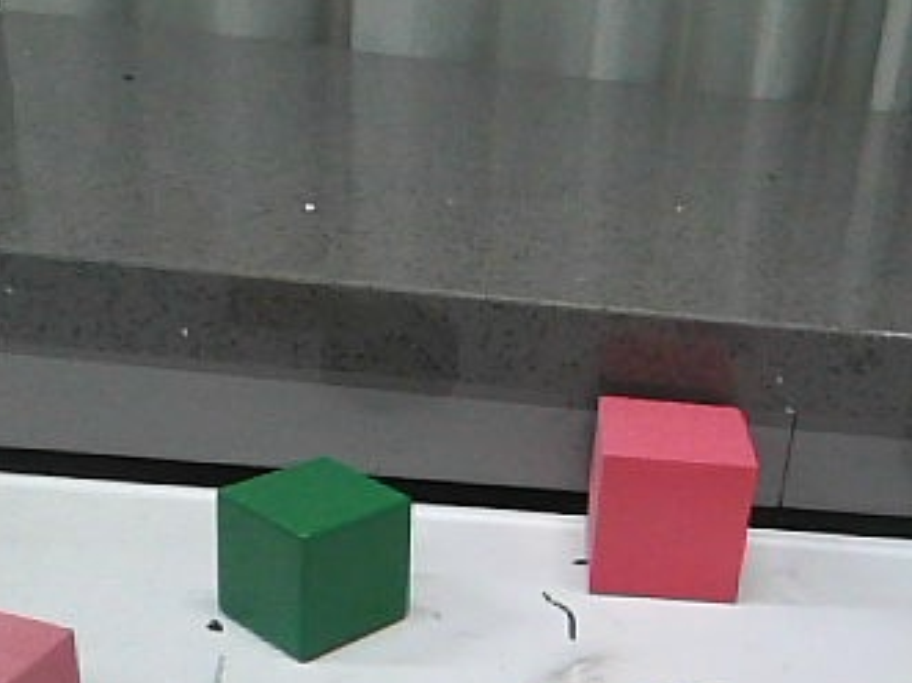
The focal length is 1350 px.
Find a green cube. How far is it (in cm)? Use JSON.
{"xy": [309, 535], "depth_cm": 44.1}
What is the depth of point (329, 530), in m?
0.447
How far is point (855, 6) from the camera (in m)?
1.143
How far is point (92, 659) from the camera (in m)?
0.448
